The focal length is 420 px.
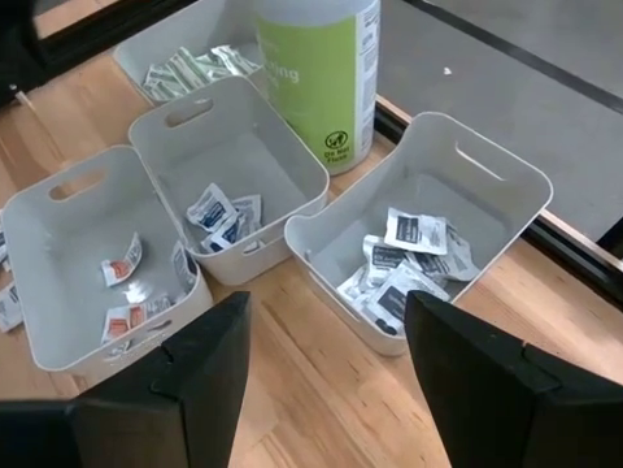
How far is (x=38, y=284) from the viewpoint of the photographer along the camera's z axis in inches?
14.58

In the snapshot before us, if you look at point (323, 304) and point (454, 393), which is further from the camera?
point (323, 304)

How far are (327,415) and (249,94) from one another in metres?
0.329

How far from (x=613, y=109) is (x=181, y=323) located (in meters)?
1.847

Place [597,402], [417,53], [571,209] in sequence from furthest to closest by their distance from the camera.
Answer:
[417,53] → [571,209] → [597,402]

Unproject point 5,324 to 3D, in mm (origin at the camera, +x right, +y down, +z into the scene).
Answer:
(-304, 90, 401)

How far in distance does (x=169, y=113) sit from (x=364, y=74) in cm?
20.8

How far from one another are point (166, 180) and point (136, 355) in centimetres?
20.8

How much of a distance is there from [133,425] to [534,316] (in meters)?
0.392

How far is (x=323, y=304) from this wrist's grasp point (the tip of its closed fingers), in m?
0.286

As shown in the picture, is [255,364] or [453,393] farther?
[255,364]

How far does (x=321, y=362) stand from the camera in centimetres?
36.5

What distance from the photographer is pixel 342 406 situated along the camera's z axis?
0.345 meters

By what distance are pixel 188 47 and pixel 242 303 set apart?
1.789ft

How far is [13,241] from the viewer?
0.369 m

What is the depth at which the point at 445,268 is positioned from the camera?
15.00 inches

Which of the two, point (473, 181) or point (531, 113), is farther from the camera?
point (531, 113)

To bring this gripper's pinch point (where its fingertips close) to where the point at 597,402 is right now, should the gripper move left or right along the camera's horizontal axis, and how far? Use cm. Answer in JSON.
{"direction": "right", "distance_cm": 2.7}

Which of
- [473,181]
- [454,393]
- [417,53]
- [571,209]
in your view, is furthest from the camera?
[417,53]

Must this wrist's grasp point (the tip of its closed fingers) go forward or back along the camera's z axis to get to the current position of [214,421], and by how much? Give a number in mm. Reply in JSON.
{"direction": "back", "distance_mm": 37}

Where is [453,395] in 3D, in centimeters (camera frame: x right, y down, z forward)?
(2.7, 3.1, 8.2)

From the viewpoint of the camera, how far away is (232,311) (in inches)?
3.55

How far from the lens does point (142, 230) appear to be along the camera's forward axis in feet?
1.461

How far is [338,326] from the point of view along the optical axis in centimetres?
37.9

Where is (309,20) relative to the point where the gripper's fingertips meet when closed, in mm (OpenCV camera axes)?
(-8, -176, 199)

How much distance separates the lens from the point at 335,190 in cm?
45.8

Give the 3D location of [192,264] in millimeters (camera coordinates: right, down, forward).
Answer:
(-110, 28, 384)
